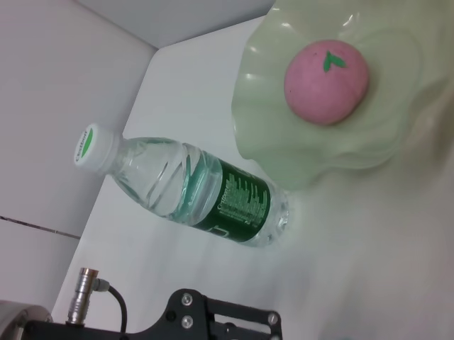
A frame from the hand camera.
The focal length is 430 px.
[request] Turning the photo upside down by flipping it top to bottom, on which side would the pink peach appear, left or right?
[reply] Right.
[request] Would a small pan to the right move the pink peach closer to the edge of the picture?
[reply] No.
